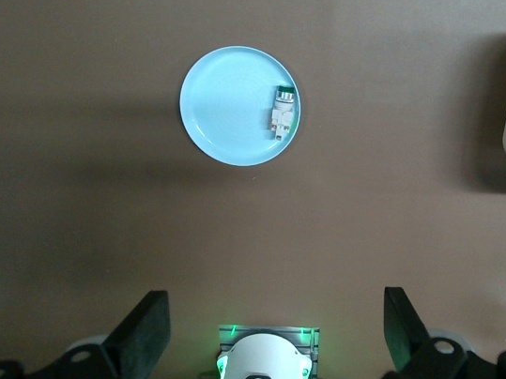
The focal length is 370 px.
Q1. Do you know how wide the light blue plate is in centimetres?
A1. 18.4

